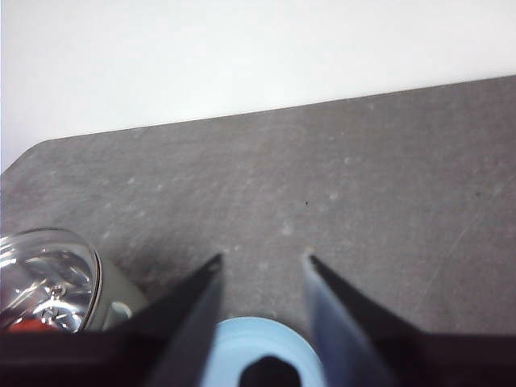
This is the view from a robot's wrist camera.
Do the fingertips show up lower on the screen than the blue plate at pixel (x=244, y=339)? No.
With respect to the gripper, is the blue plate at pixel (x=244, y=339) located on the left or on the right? Left.
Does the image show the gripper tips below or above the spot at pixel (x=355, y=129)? Below.
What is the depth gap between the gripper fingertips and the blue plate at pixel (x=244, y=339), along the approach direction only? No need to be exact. Roughly 20 centimetres.
